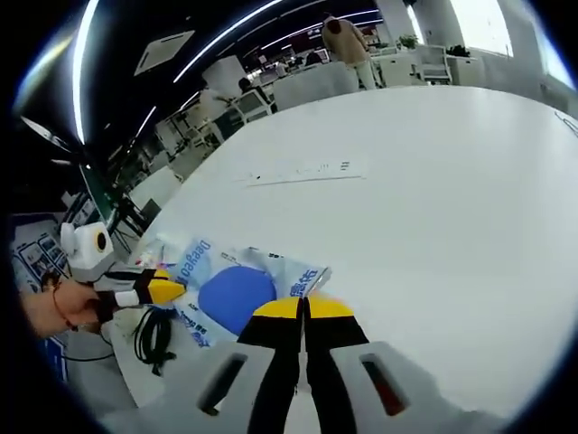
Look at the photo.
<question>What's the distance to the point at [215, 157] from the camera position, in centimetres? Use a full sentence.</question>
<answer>The range from the camera to the point at [215, 157] is 76 cm.</answer>
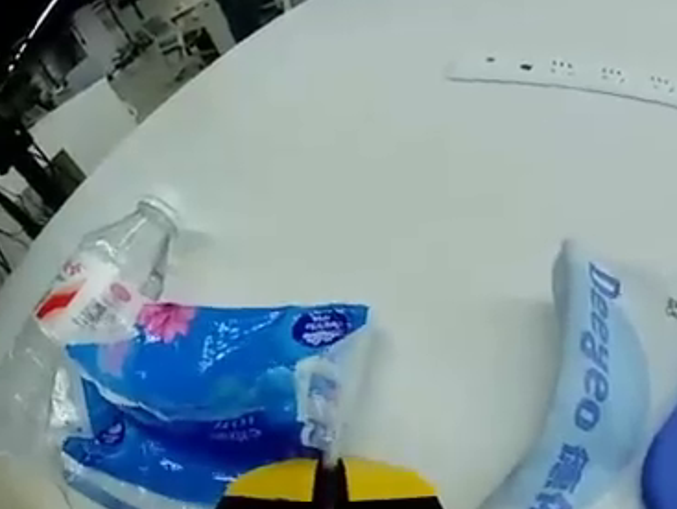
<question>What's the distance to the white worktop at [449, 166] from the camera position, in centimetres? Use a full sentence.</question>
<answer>The range from the camera to the white worktop at [449, 166] is 23 cm.</answer>
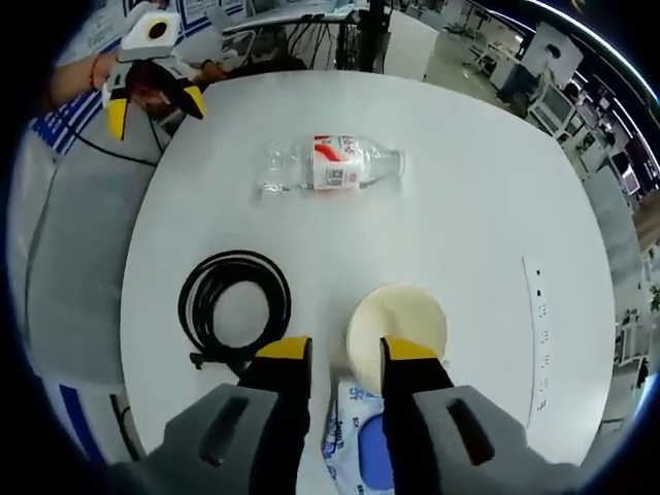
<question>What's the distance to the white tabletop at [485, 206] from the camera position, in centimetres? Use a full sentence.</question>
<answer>The range from the camera to the white tabletop at [485, 206] is 27 cm.</answer>
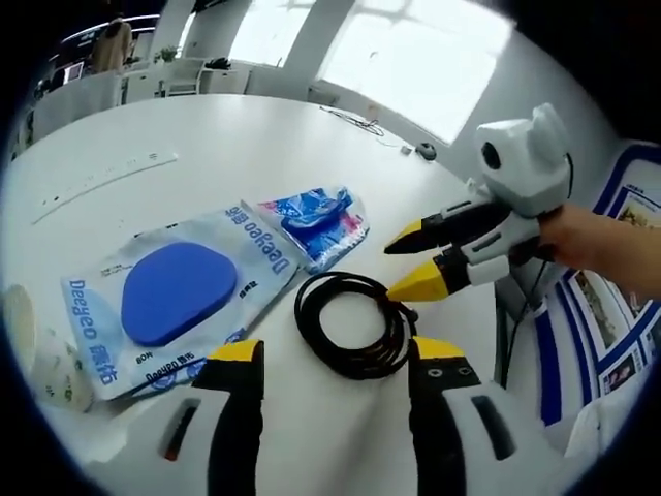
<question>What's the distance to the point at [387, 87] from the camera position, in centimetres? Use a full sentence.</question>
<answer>The range from the camera to the point at [387, 87] is 176 cm.</answer>
